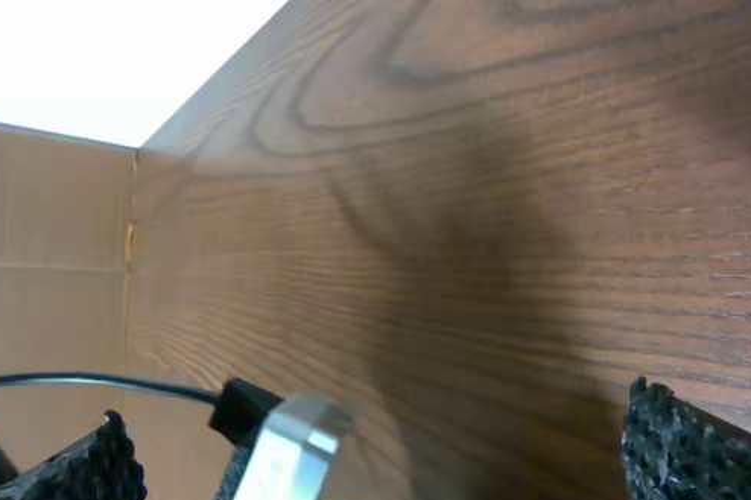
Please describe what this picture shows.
A brown wood-grain surface is seen up close at a tilted angle, with a silver object attached to a black part and cable near the bottom, dark textured gripper fingertips at the lower edges, and tan panels on the left.
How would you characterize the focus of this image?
Somewhat soft and blurry
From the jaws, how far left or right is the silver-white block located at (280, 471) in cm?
2.6 cm left
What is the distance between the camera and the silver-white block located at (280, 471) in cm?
approx. 15.6 cm
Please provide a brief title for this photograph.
Gripper Above a Wood-Grain Surface
